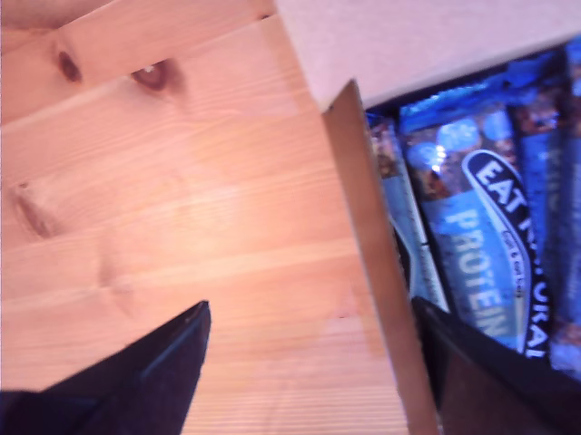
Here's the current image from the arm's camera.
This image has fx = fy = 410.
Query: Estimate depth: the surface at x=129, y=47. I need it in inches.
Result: 11.0
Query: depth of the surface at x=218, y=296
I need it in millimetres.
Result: 288
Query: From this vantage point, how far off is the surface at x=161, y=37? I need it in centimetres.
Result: 26.9
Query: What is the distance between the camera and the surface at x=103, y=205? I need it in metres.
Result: 0.308
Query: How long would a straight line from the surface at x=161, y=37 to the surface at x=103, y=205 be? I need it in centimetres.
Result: 12.8
